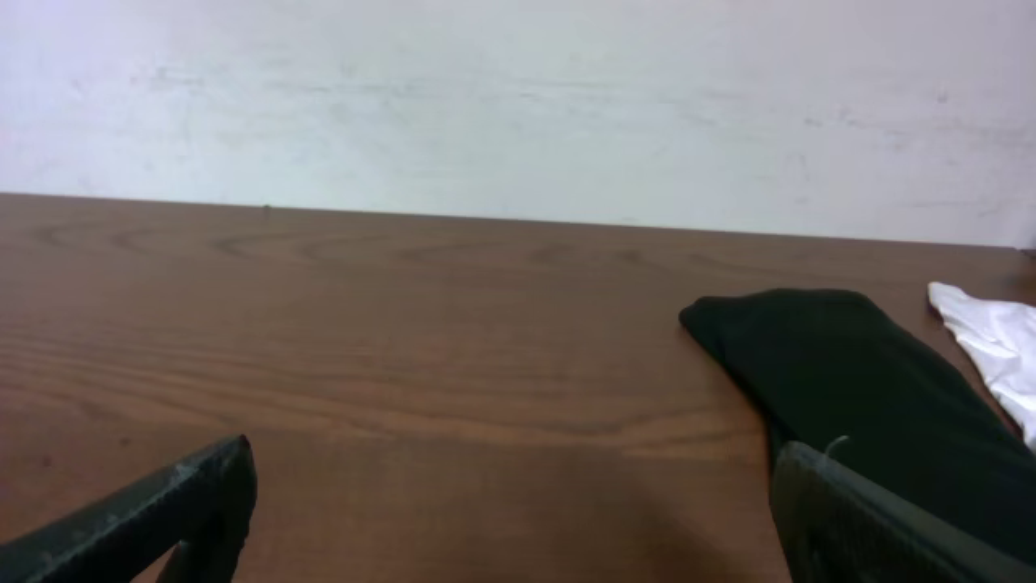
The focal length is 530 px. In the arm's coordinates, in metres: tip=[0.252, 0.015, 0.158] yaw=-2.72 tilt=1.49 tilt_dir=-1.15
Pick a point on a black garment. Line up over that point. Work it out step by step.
Black garment: pixel (836, 371)
Going straight down, the gripper lands: below the image
Gap right in the image: about 0.218 m
Gap up in the image: about 0.223 m
Image right, in the arm's axes = (cos(yaw), sin(yaw)) = (cos(-2.72), sin(-2.72)) = (-0.912, -0.409)
Image up, in the arm's axes = (-sin(yaw), cos(yaw)) = (0.409, -0.912)
Move = gap right * image right + gap up * image up = 0.218 * (-0.912, -0.409) + 0.223 * (0.409, -0.912) = (-0.108, -0.293) m
New position = tip + move = (0.252, 0.015) + (-0.108, -0.293) = (0.144, -0.278) m
Length of the move = sqrt((-0.108)^2 + (-0.293)^2) = 0.312 m
Lined up before moving (within 0.02 m)? 0.312 >= 0.02, so no
